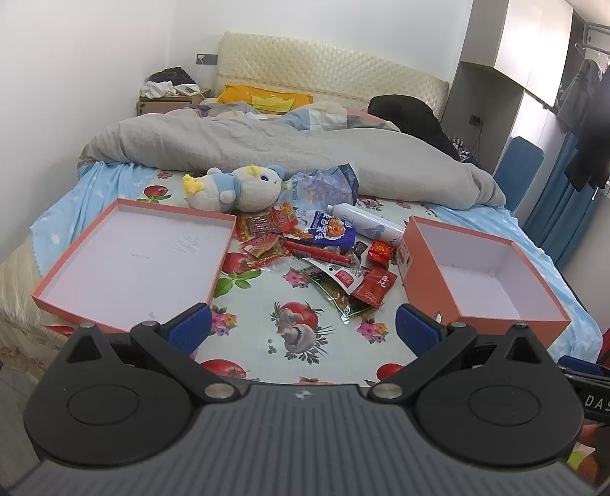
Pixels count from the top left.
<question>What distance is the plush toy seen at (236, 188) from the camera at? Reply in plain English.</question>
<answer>25.4 in.</answer>
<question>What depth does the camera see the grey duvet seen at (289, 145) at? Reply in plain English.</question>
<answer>37.6 in or so.</answer>
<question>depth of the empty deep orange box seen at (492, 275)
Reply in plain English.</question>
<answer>Estimated at 26.7 in.</answer>
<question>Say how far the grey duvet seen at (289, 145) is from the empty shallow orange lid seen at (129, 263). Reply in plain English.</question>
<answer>They're about 26.4 in apart.</answer>
